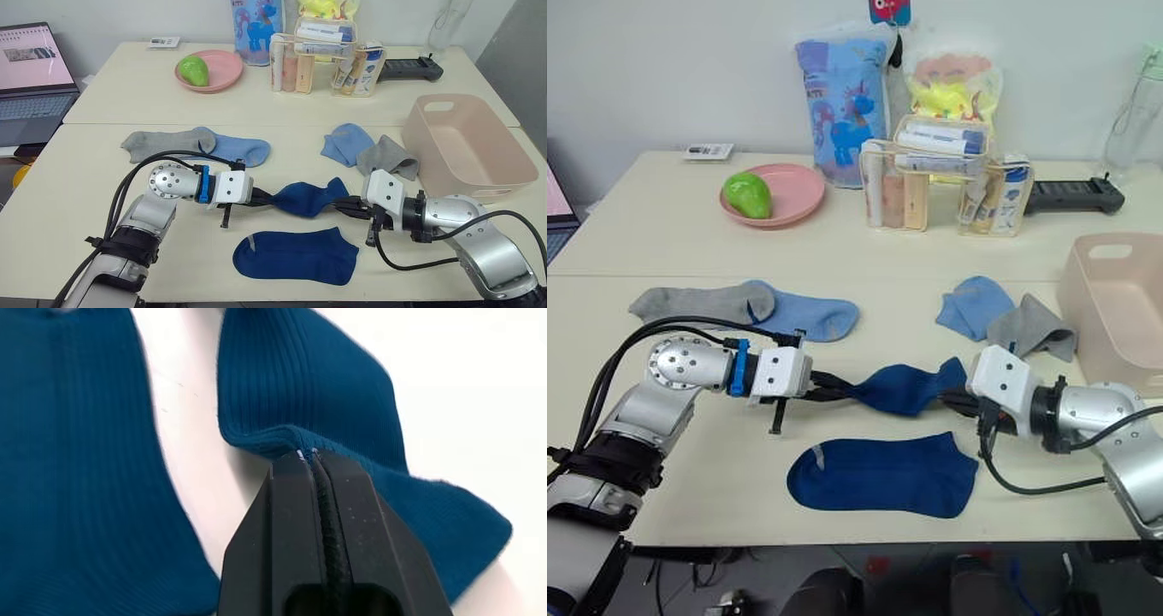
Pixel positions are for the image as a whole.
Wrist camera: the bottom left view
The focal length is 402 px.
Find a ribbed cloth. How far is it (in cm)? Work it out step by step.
Location: (298, 381)
Opposite edges: (221, 336), (497, 556)
Size in pixels = √((497 − 221)² + (556 − 336)²) = 353 px
Real size ≈ 13.7 cm
Distance = focal length × real size / size in pixels = 402 × 13.7 / 353 = 15.6 cm
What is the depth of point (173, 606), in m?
0.122
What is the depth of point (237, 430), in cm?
14.7
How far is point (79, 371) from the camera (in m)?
0.170
